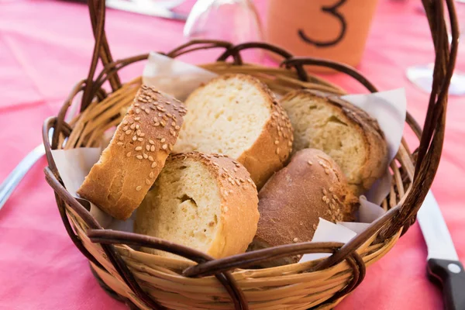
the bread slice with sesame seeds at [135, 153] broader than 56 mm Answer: no
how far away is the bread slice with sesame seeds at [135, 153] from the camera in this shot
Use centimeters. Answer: ~35.3 cm
